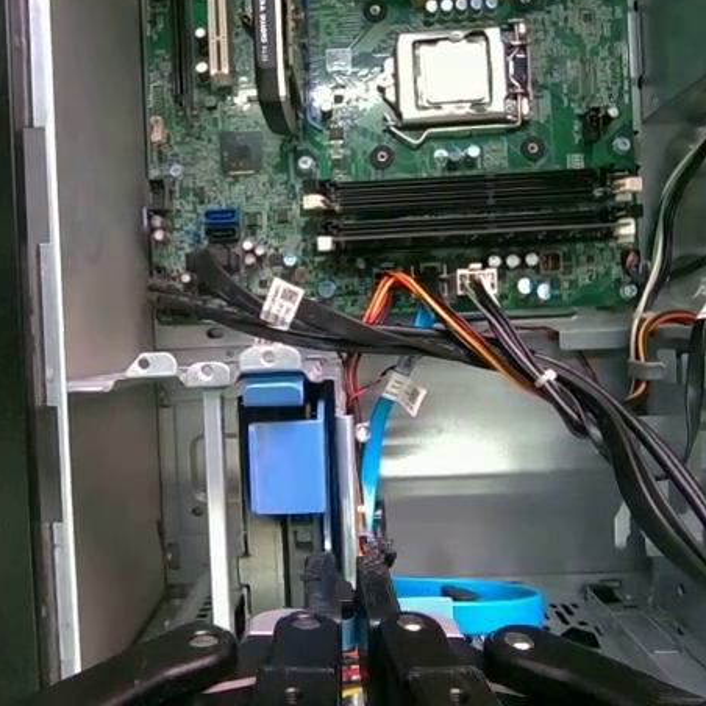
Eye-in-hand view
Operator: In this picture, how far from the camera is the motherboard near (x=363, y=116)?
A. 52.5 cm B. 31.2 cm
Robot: B. 31.2 cm
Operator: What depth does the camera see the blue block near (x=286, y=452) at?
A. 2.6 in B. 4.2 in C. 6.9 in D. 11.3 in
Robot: C. 6.9 in
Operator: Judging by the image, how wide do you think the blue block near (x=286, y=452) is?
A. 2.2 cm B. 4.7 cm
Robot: A. 2.2 cm
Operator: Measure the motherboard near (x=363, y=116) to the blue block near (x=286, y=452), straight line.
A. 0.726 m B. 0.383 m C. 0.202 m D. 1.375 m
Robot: C. 0.202 m
